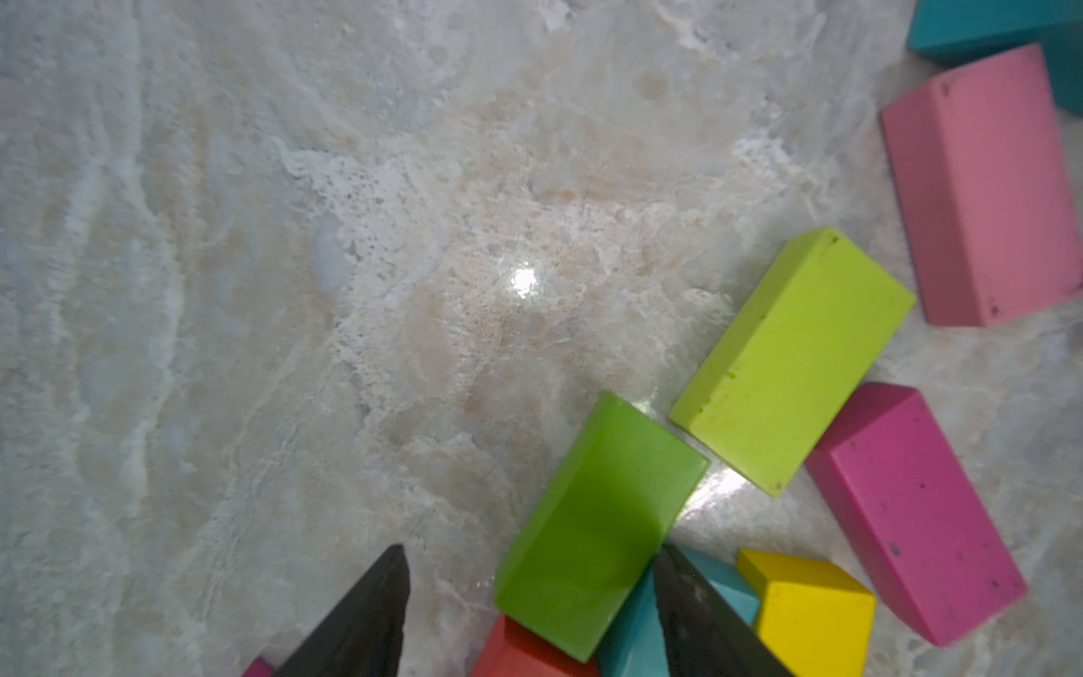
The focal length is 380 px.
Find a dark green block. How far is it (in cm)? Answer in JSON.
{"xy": [597, 528], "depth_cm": 9.9}
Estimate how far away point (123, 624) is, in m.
0.11
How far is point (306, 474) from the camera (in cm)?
11.0
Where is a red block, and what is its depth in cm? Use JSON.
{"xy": [522, 650], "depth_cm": 10.1}
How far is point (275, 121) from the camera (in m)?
0.10
